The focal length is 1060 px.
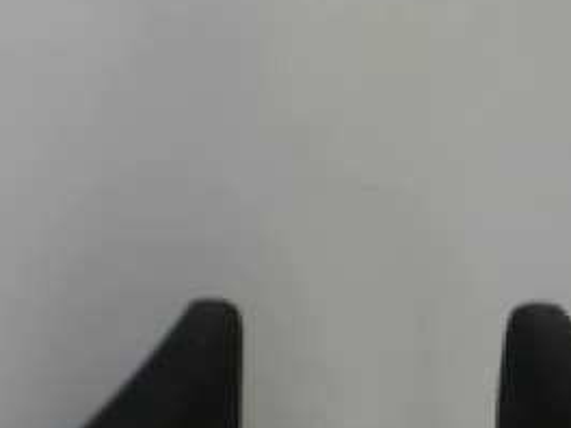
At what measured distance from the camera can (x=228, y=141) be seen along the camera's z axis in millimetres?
416

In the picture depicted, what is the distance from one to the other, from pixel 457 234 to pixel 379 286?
1.44 inches

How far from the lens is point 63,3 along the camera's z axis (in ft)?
1.492

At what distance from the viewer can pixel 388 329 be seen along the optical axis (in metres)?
0.374

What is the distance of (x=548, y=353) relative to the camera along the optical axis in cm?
10.5

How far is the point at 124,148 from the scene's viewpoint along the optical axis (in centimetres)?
41.5

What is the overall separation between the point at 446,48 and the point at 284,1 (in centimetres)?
7.4

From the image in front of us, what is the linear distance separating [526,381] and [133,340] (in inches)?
10.98

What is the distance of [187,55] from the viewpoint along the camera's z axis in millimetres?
440

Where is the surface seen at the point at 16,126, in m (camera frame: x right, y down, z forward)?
(-0.104, -0.034, 0.420)

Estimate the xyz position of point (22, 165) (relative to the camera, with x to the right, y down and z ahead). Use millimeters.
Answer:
(-99, -19, 410)

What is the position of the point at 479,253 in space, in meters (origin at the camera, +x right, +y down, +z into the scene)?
(0.071, 0.015, 0.389)

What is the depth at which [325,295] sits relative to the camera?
381 mm

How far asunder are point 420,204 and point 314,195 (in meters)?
0.040

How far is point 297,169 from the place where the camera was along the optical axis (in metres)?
0.409

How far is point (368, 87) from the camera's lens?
0.430m

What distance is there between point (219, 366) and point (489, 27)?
369 mm

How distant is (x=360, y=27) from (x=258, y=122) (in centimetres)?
6.7
